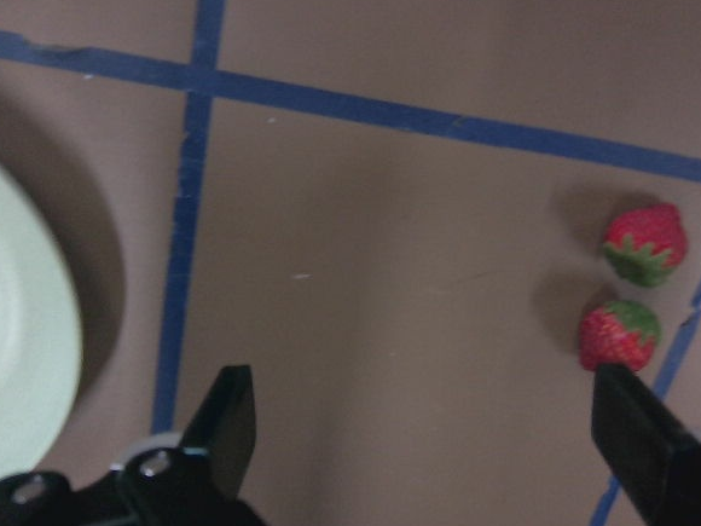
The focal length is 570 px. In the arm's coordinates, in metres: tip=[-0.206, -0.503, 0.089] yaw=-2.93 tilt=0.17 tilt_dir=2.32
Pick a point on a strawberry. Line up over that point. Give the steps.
Strawberry: at (621, 330)
Spot straight below the gripper: (392, 258)
Error right in the picture ≈ 0.095 m
Error up in the picture ≈ -0.029 m
Picture right, in the arm's axes = (cos(yaw), sin(yaw)) = (cos(-2.93), sin(-2.93)) = (-0.978, -0.210)
Picture up, in the arm's axes = (-sin(yaw), cos(yaw)) = (0.210, -0.978)
Move = error right * picture right + error up * picture up = 0.095 * (-0.978, -0.210) + (-0.029) * (0.210, -0.978) = (-0.099, 0.008) m
New position = tip + move = (-0.206, -0.503) + (-0.099, 0.008) = (-0.305, -0.495) m
Length of the move = sqrt((-0.099)^2 + 0.008^2) = 0.099 m
Lined up before moving (within 0.02 m)? 0.099 >= 0.02, so no
